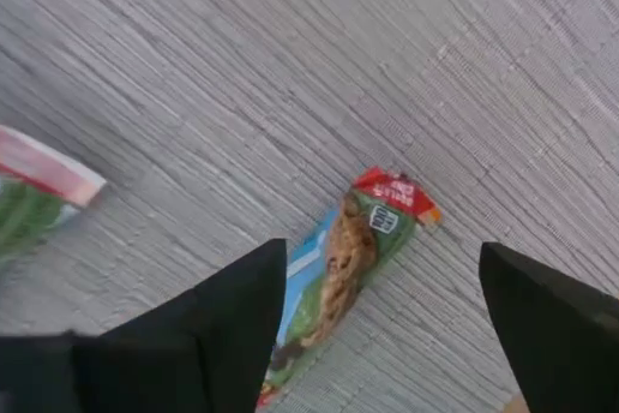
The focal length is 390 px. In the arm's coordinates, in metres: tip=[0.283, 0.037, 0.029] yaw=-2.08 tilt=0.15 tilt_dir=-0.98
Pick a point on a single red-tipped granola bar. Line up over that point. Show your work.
Single red-tipped granola bar: at (348, 273)
Spot straight below the gripper: (382, 254)
Error right in the image ≈ -0.010 m
Error up in the image ≈ -0.004 m
Image right, in the arm's axes = (cos(yaw), sin(yaw)) = (cos(-2.08), sin(-2.08)) = (-0.487, -0.873)
Image up, in the arm's axes = (-sin(yaw), cos(yaw)) = (0.873, -0.487)
Move = error right × image right + error up × image up = -0.010 × (-0.487, -0.873) + (-0.004) × (0.873, -0.487) = (0.001, 0.011) m
Goal = tip + move = (0.283, 0.037) + (0.001, 0.011) = (0.284, 0.048) m
Length of the move = √(0.001² + 0.011²) = 0.011 m
Lined up already (within 0.02 m)? 0.011 < 0.02, so yes
